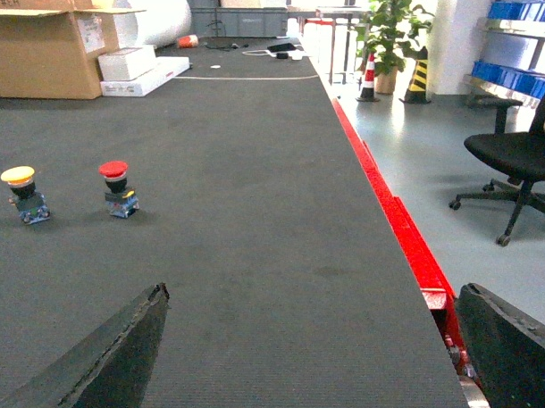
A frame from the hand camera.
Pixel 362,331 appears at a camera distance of 359 mm.
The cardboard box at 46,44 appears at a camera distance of 1077 mm.
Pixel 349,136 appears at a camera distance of 880 mm.
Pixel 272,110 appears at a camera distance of 1068 mm.
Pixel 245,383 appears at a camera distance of 311 mm.
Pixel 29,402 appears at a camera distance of 59 mm.
